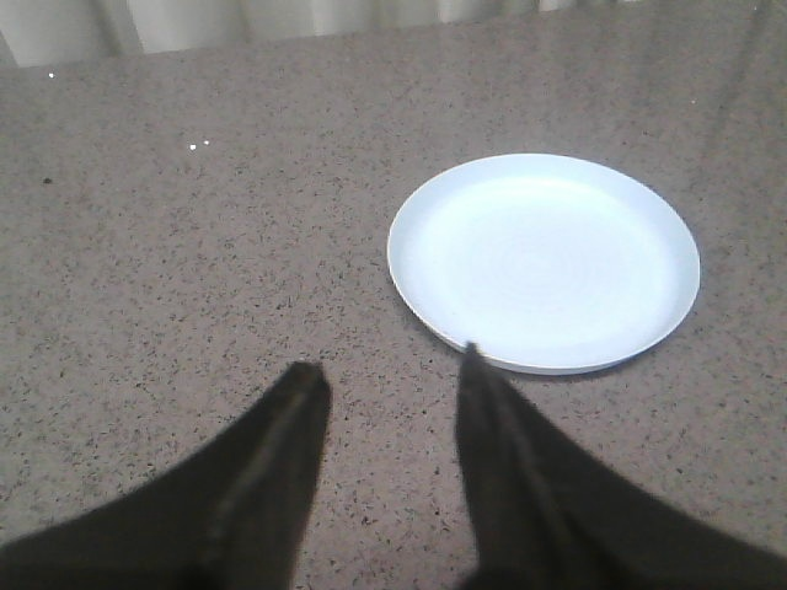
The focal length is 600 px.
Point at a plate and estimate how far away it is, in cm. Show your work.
Pixel: (545, 258)
Endpoints: (389, 264), (699, 264)
Size in pixels = 699 - 389 = 310 px
True size: about 18.1 cm
Distance from the camera = focal length * true size / size in pixels = 600 * 18.1 / 310 = 35.0 cm
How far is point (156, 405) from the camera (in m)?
0.330
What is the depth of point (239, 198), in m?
0.448
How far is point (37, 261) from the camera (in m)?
0.415
